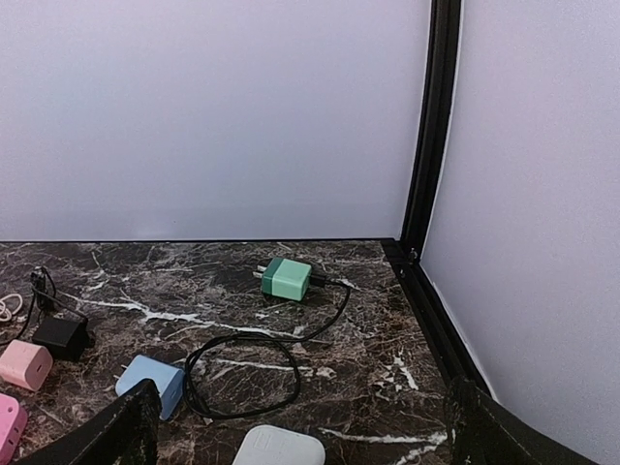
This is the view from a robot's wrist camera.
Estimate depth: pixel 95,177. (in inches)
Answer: Approximately 16.4 inches.
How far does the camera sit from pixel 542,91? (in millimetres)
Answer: Looks like 217 millimetres.
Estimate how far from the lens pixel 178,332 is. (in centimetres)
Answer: It's roughly 30.0 centimetres from the lens.
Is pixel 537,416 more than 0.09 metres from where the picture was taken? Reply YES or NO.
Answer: YES
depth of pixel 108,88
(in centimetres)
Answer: Looks like 36.0 centimetres.
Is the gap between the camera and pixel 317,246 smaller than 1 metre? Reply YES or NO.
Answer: YES
